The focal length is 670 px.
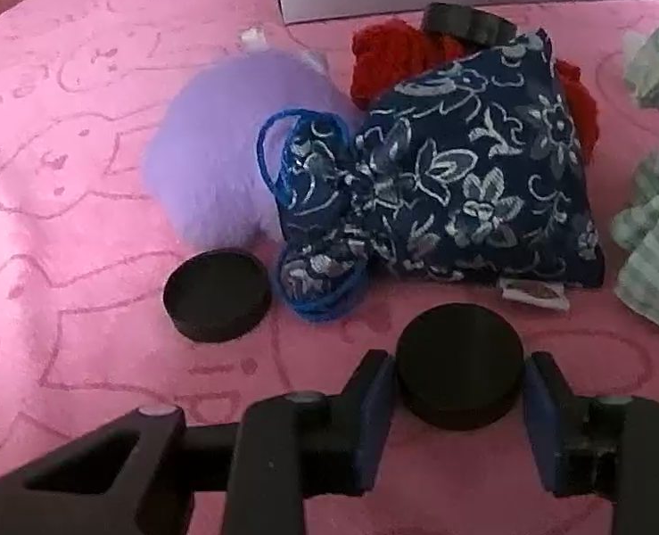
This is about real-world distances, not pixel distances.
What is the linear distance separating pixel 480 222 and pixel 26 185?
203 millimetres

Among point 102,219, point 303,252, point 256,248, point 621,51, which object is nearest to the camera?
point 303,252

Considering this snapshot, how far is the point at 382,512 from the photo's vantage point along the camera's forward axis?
15.4cm

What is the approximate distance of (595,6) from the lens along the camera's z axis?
12.76 inches

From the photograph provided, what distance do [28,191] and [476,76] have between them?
0.642ft

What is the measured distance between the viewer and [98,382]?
0.629ft

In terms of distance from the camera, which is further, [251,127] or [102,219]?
[102,219]

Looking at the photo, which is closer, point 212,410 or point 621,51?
point 212,410

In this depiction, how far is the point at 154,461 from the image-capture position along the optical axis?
0.283 feet

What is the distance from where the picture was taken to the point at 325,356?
18.8 cm

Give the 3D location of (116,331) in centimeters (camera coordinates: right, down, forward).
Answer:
(-6.8, 2.1, 20.4)

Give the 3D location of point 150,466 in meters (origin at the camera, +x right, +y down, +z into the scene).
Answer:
(-0.025, 0.027, 0.085)

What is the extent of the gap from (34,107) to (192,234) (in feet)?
0.573

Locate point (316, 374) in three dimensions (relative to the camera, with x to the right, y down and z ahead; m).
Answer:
(-0.004, 0.030, 0.184)

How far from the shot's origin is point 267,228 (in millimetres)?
208

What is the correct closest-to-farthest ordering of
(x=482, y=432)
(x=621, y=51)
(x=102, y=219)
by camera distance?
(x=482, y=432) < (x=102, y=219) < (x=621, y=51)

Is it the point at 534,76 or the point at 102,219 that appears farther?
the point at 102,219

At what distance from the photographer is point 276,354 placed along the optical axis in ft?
0.625

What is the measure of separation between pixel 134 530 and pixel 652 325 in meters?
0.157

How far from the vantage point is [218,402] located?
18.2 cm

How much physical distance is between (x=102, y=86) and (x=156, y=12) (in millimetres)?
94

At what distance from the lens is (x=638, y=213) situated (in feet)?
0.582

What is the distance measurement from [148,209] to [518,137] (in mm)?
141
